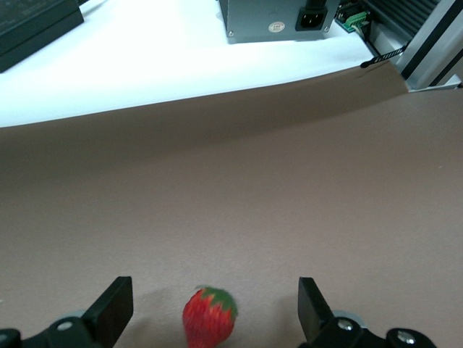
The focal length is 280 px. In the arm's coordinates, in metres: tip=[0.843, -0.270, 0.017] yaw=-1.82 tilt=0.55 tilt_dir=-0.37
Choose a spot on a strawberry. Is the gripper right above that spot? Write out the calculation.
Strawberry: pixel (211, 311)
Where the gripper would land: (216, 286)
Offset right in the image ~ -0.002 m
Offset up in the image ~ -0.015 m
Image right, in the arm's axes = (cos(yaw), sin(yaw)) = (cos(-1.82), sin(-1.82)) = (-0.247, -0.969)
Image up, in the arm's axes = (-sin(yaw), cos(yaw)) = (0.969, -0.247)
Move = offset right * image right + offset up * image up = -0.002 * (-0.247, -0.969) + (-0.015) * (0.969, -0.247) = (-0.014, 0.006) m
Goal = tip + move = (0.843, -0.270) + (-0.014, 0.006) = (0.829, -0.264) m
Distance to move = sqrt((-0.014)**2 + 0.006**2) = 0.015 m
Lined up (within 0.02 m)? 0.015 < 0.02, so yes
